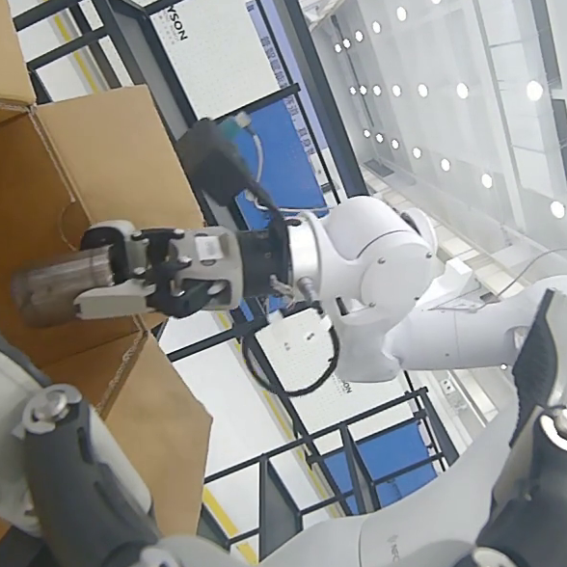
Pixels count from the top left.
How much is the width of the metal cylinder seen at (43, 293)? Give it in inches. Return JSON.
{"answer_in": 1.7}
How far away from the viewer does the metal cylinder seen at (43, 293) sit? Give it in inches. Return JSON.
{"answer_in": 12.7}
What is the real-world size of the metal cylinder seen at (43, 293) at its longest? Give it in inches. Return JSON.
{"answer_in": 2.7}
